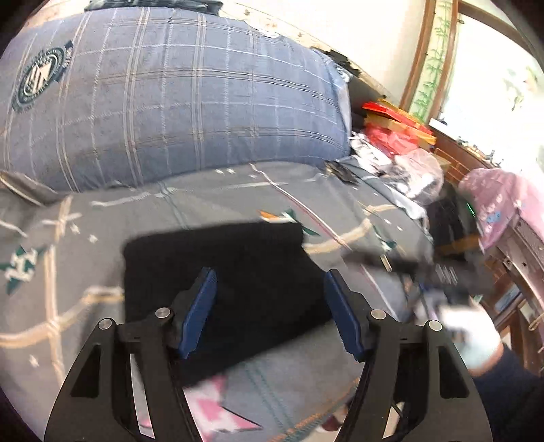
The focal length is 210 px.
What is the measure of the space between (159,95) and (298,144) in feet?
1.41

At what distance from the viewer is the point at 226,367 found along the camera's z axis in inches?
6.26

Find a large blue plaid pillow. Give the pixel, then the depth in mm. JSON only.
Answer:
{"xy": [177, 102], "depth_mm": 360}

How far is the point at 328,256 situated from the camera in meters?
0.33

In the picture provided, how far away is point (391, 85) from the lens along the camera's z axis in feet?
3.90

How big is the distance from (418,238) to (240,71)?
65.4 centimetres

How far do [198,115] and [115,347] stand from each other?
1.521ft

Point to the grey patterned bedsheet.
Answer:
(85, 238)

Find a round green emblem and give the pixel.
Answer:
(39, 80)

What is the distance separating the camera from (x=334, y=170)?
631 mm

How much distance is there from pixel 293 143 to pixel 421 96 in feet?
4.55

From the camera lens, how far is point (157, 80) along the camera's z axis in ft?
1.02

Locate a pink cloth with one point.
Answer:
(500, 201)

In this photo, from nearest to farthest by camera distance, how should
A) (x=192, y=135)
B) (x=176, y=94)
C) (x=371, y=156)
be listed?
(x=176, y=94) → (x=192, y=135) → (x=371, y=156)

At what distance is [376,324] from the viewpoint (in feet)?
0.21

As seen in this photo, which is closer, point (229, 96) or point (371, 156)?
point (229, 96)

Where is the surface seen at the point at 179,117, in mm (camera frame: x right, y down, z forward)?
(-192, -224, 378)

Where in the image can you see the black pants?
[218, 269]

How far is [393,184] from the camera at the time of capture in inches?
26.88

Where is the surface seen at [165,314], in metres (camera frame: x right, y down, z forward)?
(-0.042, 0.037, 0.070)

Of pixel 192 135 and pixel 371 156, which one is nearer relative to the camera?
pixel 192 135

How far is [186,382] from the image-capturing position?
0.14 m
